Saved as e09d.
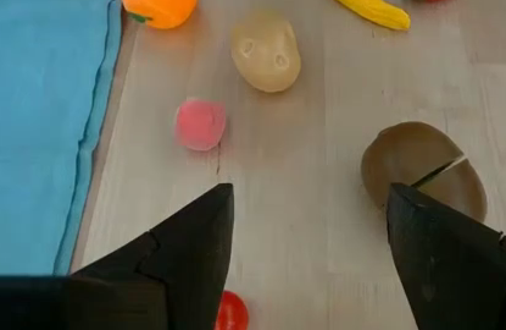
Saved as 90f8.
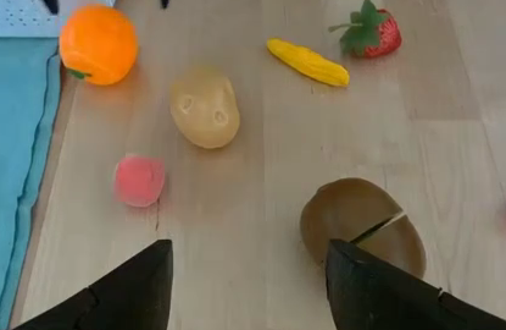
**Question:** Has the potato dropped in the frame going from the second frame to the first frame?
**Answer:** No.

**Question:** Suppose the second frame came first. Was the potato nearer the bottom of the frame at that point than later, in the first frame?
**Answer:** Yes.

